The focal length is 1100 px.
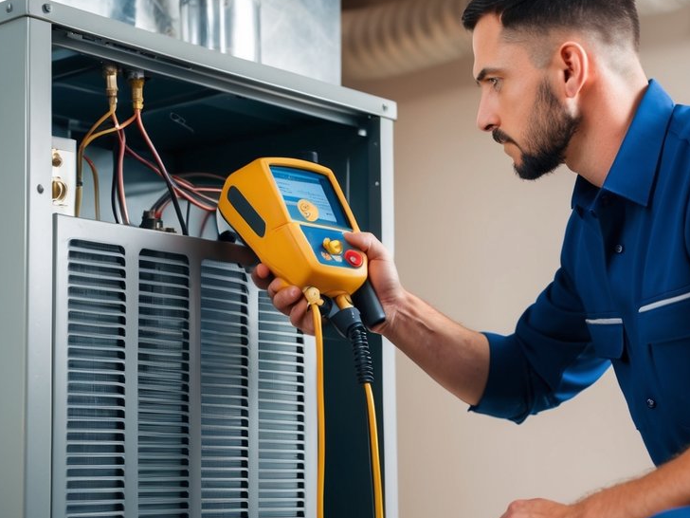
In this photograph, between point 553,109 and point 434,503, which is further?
point 434,503

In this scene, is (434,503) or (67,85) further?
(434,503)

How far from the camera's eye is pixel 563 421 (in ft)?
10.1

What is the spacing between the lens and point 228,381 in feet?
4.85

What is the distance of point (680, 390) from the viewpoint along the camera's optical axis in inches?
49.4

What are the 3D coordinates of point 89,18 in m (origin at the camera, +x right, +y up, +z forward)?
(-0.30, 0.28, 1.32)

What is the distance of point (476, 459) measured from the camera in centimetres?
326

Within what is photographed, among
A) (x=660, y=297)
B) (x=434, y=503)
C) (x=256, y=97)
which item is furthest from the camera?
(x=434, y=503)

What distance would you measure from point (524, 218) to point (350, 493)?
1.67 metres

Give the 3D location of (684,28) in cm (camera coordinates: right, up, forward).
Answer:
(92, 62, 300)

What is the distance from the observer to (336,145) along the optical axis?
5.85 ft

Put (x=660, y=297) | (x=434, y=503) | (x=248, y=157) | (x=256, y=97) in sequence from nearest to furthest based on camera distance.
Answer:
(x=660, y=297) < (x=256, y=97) < (x=248, y=157) < (x=434, y=503)

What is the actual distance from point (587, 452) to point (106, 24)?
212cm

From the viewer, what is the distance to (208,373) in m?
1.45

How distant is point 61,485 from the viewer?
4.03ft

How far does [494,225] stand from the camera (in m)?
3.28

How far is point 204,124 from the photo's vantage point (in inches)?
70.4

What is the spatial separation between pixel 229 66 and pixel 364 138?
34cm

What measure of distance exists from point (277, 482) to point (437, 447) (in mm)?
1881

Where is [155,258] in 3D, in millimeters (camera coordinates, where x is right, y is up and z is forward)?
(-240, 0, 1401)

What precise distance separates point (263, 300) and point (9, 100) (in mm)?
453

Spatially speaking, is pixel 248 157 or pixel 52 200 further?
pixel 248 157

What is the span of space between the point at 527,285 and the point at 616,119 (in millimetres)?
1846
